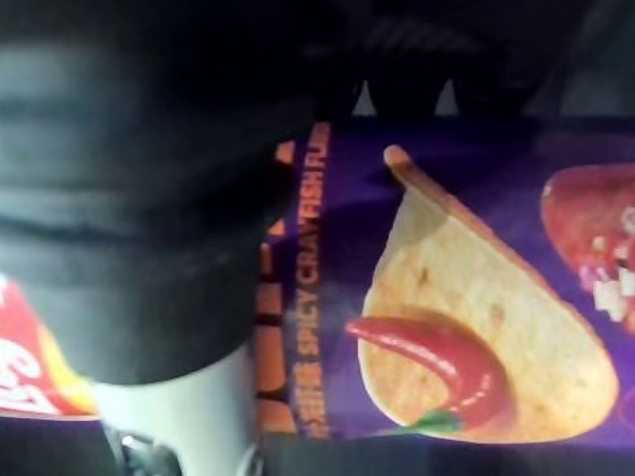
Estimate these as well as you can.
Q1. Could you work out the distance between the surface at (210, 387) and the surface at (412, 145)?
A1. approximately 2.2 inches

Q2. How far does the camera sit from the surface at (544, 279)?
A2. approximately 2.7 inches

Q3. Quick one: depth of the surface at (210, 387)?
A3. approximately 2.5 inches

Q4. What's the 3D distance the surface at (478, 393) to the surface at (603, 190)?
A4. approximately 1.7 inches

Q5. What's the z-distance of the surface at (412, 145) from the camera?
A5. approximately 3.1 inches

Q6. What is the Euclidean distance between the surface at (544, 279) and the surface at (553, 182)?
A6. approximately 0.7 inches

Q7. The surface at (603, 190) is how far from the camera?
A7. approximately 2.8 inches

